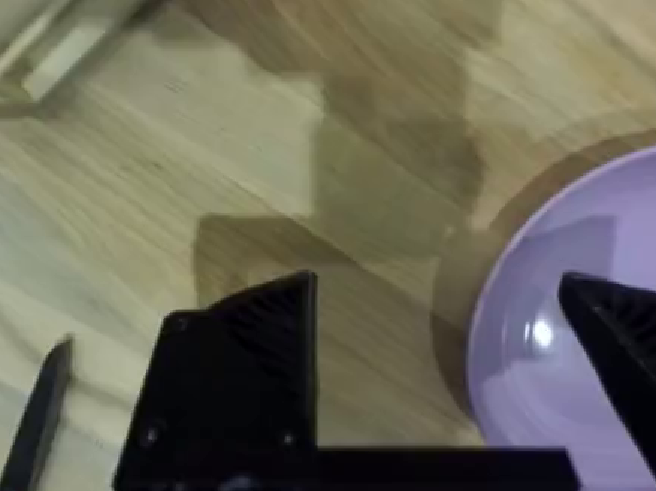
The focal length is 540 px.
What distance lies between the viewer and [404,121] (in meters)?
0.240

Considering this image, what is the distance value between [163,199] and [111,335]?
0.069 m

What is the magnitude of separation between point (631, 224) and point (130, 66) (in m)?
0.233

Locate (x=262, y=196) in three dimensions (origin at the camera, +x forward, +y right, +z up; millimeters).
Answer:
(242, -29, 22)

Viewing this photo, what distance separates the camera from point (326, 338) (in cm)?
25.6

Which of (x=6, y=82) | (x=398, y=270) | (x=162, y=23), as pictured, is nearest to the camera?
(x=6, y=82)

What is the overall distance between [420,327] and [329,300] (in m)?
0.046

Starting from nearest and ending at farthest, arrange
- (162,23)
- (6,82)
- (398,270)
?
(6,82) → (162,23) → (398,270)

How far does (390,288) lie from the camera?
254mm

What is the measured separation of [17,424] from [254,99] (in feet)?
0.621

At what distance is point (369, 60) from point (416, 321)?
0.393 ft

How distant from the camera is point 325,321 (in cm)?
25.5

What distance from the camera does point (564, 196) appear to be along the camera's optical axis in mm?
243

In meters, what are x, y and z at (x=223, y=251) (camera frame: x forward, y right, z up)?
(0.245, -0.047, -0.003)

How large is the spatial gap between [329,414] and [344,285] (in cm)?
6.5

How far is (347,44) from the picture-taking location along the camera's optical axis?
23.2 cm

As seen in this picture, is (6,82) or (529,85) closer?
(6,82)

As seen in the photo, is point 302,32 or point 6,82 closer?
point 6,82

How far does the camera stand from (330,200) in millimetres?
244

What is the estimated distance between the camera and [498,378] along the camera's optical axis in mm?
266

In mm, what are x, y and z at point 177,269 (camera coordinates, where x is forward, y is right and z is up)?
(245, -68, -11)

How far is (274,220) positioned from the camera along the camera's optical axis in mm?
244

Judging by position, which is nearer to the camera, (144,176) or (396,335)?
(144,176)
